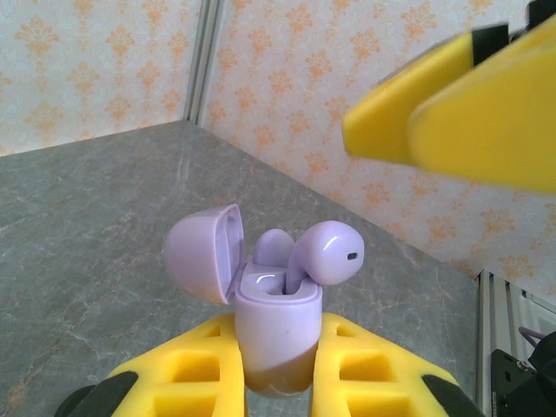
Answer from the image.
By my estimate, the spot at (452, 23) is 542 mm from the camera.
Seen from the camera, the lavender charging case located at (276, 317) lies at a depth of 68 mm.
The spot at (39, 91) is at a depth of 531 mm.
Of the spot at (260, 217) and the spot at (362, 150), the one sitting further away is the spot at (260, 217).
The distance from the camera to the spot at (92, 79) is 596 mm.
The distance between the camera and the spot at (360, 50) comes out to 622 mm.
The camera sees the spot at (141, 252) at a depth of 430 mm.
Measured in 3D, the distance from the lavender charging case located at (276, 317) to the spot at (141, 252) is 401 mm.
